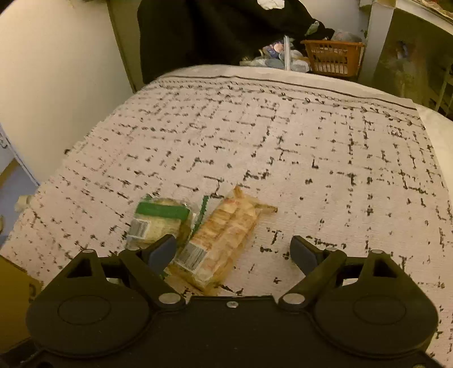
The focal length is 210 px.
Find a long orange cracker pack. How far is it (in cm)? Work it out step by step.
Position in the image: (226, 235)
Edge pixels: (201, 223), (239, 252)
Apparent span = sqrt((239 - 201)^2 + (252 - 223)^2) = 48 px
Physical span ≈ 3.7 cm
Distance = focal length * physical span / apparent span = 210 * 3.7 / 48 = 16.2 cm
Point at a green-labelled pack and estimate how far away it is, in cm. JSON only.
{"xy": [158, 224], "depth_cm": 17.2}
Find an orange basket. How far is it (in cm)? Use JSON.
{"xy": [331, 57], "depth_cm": 36.0}
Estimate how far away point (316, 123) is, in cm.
25.7
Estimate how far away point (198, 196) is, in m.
0.21
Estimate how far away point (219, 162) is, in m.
0.24
